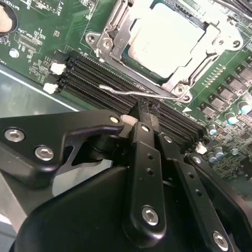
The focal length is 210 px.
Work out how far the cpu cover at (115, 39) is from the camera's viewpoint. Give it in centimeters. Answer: Roughly 15.3 cm
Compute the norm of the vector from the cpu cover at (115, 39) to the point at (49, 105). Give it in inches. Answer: Roughly 3.2 in
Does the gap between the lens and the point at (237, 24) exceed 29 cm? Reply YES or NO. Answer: NO
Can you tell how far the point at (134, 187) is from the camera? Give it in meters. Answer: Roughly 0.071 m
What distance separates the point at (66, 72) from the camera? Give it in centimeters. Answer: Roughly 16.7 cm
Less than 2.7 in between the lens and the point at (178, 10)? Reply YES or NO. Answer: NO
